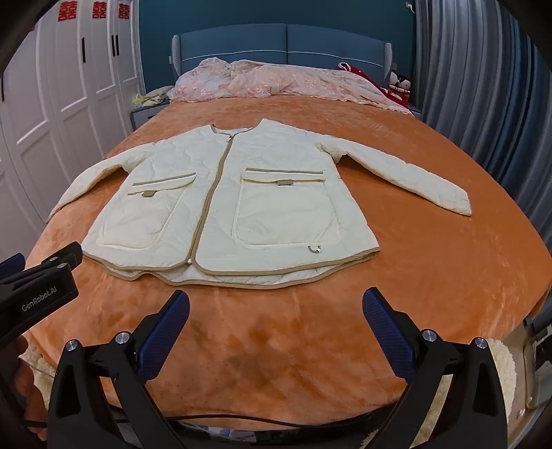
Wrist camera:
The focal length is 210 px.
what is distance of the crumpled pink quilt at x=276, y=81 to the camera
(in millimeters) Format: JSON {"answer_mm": 1140}
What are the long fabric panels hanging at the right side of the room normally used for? Covering a window
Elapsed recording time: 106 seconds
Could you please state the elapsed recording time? The elapsed recording time is 106 seconds.
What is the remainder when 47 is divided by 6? The remainder is 5.
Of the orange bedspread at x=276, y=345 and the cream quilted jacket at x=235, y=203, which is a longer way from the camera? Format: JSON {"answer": "cream quilted jacket"}
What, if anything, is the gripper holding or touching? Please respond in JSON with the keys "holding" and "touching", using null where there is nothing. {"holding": null, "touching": null}
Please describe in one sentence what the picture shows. A cream quilted jacket lies spread out on a bed with an orange cover, with two black gripper arms in the foreground, white wardrobe doors on the left and grey-blue curtains on the right.
